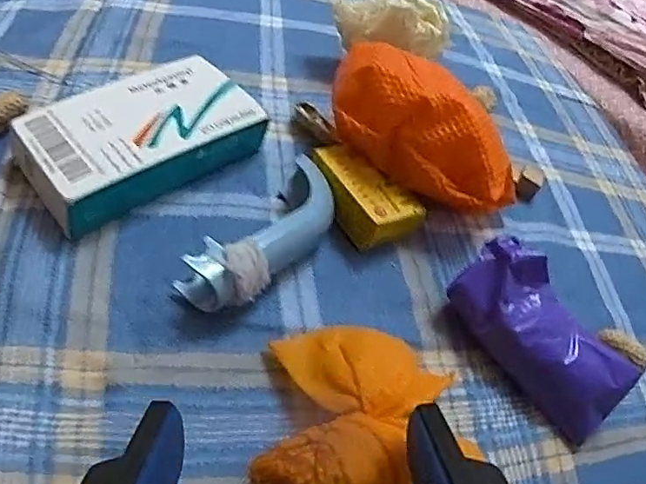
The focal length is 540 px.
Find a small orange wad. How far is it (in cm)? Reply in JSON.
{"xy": [352, 460], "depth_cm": 12.3}
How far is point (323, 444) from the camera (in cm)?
12.5
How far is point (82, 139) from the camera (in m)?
0.17
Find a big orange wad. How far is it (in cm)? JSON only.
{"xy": [422, 129], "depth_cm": 18.9}
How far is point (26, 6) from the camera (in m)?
0.25
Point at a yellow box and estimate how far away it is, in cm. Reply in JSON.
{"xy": [369, 199], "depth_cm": 19.3}
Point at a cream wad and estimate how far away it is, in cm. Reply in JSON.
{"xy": [396, 21], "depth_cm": 24.7}
